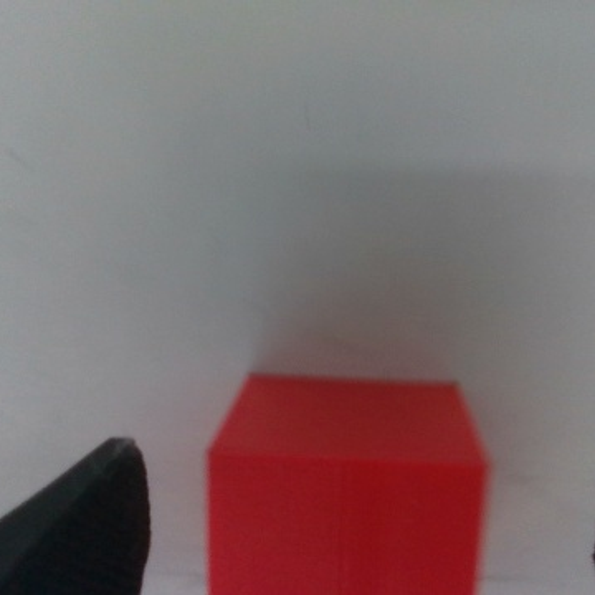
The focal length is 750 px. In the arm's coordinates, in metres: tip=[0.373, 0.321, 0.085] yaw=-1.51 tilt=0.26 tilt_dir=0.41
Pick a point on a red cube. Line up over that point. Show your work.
Red cube: pixel (346, 480)
Going straight down, the gripper lands at: (379, 448)
Error right in the picture ≈ -0.005 m
Error up in the picture ≈ -0.007 m
Picture right, in the arm's axes = (cos(yaw), sin(yaw)) = (cos(-1.51), sin(-1.51)) = (0.061, -0.998)
Picture up, in the arm's axes = (-sin(yaw), cos(yaw)) = (0.998, 0.061)
Move = error right × picture right + error up × picture up = -0.005 × (0.061, -0.998) + (-0.007) × (0.998, 0.061) = (-0.007, 0.005) m
New position = tip + move = (0.373, 0.321) + (-0.007, 0.005) = (0.366, 0.326) m
Length of the move = √((-0.007)² + 0.005²) = 0.009 m
Lined up to begin with (within 0.02 m)? 0.009 < 0.02, so yes
